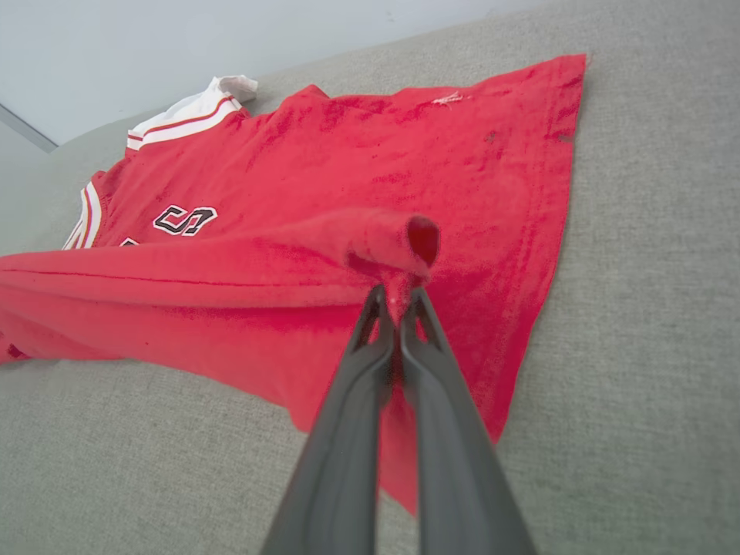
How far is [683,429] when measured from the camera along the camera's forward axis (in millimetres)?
116

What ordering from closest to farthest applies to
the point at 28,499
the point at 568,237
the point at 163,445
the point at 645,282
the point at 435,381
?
the point at 435,381 → the point at 645,282 → the point at 568,237 → the point at 163,445 → the point at 28,499

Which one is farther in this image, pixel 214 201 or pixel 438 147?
pixel 214 201

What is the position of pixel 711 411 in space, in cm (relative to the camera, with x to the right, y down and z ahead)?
(11.3, 4.5, 11.5)

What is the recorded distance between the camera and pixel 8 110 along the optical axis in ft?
2.95

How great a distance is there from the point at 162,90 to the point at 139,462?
0.70 metres

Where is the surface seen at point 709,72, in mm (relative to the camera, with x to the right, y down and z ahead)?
(173, -105, 174)

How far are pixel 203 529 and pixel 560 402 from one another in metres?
0.17

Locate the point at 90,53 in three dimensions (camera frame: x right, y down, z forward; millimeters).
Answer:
(-488, -392, 664)

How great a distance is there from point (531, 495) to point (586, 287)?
3.21 inches

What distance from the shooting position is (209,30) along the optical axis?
1.831 feet

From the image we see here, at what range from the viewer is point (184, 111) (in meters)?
0.35

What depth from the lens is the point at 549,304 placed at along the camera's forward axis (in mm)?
151

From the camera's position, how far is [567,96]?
0.617ft

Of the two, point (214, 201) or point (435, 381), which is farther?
point (214, 201)

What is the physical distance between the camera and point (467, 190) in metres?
0.19

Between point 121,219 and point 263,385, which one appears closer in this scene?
point 263,385

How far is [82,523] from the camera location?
212 millimetres

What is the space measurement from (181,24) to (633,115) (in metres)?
0.64

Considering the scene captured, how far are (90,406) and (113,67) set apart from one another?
2.249 feet

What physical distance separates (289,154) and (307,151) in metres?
0.01

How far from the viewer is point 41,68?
0.74 m

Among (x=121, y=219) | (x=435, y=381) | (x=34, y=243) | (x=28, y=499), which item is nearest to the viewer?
(x=435, y=381)
